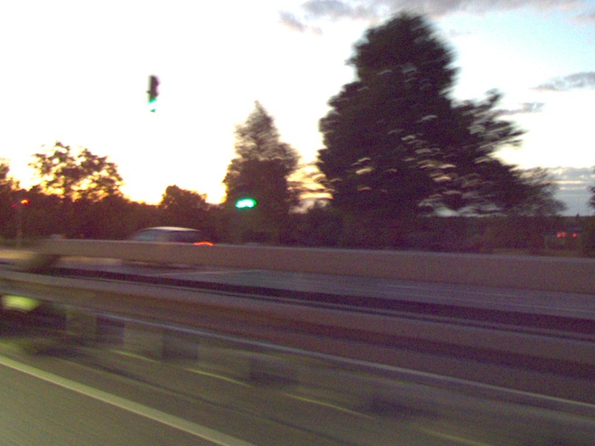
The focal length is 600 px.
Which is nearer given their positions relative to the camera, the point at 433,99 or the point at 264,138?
the point at 433,99

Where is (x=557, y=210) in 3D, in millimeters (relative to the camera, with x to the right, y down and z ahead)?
(32309, -1480, 72221)

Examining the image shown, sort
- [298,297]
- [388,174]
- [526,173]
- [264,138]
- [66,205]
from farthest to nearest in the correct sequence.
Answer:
1. [66,205]
2. [264,138]
3. [526,173]
4. [388,174]
5. [298,297]

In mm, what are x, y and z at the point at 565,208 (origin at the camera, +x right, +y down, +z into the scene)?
(33286, -1709, 72062)

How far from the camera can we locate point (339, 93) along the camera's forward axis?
30.0m

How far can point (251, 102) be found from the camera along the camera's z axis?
1234 inches

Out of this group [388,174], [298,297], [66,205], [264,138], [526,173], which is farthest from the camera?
[66,205]

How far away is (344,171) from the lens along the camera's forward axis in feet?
85.2

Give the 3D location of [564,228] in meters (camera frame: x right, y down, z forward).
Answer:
(32.14, 0.65, 69.91)

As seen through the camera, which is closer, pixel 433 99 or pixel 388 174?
pixel 388 174

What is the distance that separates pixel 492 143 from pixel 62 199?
5781cm

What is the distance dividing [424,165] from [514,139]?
471cm

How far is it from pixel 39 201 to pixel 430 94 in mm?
54348

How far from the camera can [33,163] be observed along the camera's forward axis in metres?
73.7

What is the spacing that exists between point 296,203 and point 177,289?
1615 cm

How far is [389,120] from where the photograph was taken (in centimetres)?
2524

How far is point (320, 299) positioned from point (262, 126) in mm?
19777

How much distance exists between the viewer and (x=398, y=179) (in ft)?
78.6

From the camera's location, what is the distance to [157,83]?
21.2 m

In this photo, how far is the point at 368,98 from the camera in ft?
81.6

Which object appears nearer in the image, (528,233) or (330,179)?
(330,179)

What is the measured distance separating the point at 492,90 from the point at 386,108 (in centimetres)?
557

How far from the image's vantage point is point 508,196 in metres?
25.2
